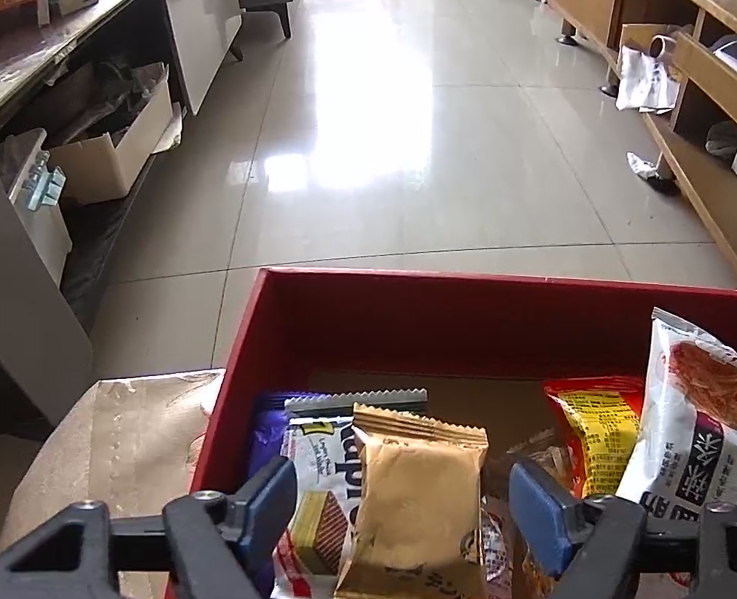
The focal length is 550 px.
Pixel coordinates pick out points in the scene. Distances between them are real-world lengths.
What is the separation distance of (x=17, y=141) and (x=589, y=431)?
638 mm

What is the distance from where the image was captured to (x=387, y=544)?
0.151m

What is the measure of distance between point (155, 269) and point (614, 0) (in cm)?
102.9

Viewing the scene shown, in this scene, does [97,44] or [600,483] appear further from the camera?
[97,44]

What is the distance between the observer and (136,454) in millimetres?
264

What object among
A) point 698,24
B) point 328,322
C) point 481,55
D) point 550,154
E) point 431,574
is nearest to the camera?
point 431,574

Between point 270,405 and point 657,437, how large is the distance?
15.7 cm

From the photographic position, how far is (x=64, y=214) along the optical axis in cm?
66.6

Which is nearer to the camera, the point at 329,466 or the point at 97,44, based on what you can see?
the point at 329,466

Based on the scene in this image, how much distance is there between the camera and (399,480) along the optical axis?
0.540 ft

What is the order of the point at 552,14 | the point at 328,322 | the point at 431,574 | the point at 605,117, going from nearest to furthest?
the point at 431,574 < the point at 328,322 < the point at 605,117 < the point at 552,14

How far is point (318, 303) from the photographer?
26.4 cm

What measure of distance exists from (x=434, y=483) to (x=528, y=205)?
2.351ft

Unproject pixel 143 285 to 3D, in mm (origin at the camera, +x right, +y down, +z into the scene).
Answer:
(-323, -25, 735)

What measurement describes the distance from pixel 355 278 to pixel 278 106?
956 mm

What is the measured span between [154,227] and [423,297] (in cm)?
69.2

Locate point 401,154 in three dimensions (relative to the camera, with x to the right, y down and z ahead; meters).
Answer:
(0.055, -0.256, 0.931)

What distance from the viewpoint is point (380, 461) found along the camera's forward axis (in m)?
0.168

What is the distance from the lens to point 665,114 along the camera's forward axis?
2.600 ft

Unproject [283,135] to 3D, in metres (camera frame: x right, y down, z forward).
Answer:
(-0.165, -0.315, 1.002)

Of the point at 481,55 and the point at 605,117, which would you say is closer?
the point at 605,117

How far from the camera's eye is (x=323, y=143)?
0.976 meters

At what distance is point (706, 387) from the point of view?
0.182 meters
